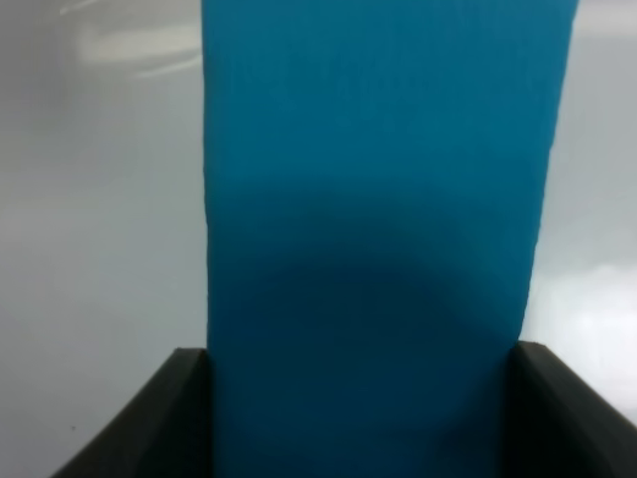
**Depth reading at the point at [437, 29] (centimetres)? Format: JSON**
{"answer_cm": 9.8}

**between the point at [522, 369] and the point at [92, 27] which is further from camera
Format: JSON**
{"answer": "point at [92, 27]"}

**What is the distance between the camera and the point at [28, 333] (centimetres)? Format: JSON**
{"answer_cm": 33.5}

